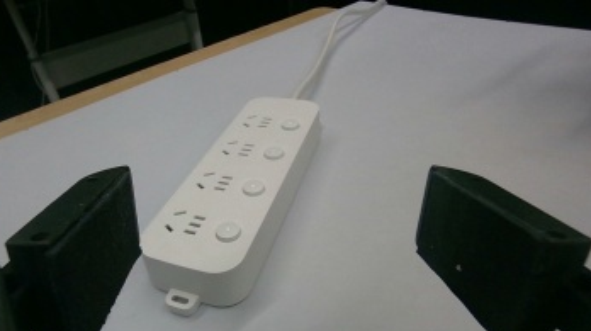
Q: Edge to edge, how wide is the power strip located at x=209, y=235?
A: roughly 7.4 centimeters
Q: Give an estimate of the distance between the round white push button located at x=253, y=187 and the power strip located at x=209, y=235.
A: It comes to 4.8 centimeters.
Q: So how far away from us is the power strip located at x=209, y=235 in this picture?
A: Maybe 22.0 centimeters.
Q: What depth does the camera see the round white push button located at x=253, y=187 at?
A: Depth: 24.8 centimeters.
